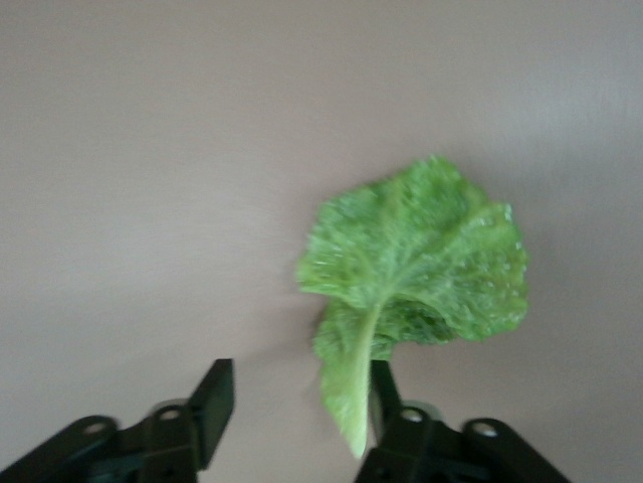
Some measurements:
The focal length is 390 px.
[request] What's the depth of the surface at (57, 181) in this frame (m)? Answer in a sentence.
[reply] The surface at (57, 181) is at a depth of 0.242 metres.
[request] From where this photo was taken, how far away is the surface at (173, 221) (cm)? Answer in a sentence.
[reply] The surface at (173, 221) appears at a camera distance of 24.2 centimetres.
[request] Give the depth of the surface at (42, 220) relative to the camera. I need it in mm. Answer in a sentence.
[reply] Measured from the camera, the surface at (42, 220) is 244 millimetres away.
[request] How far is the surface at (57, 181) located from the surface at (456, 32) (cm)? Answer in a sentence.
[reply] Measured point to point, the surface at (57, 181) and the surface at (456, 32) are 26.1 centimetres apart.
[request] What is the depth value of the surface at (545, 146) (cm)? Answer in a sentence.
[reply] From the viewpoint of this photo, the surface at (545, 146) is 23.4 centimetres away.
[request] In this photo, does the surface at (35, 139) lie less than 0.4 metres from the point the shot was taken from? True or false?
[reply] True.
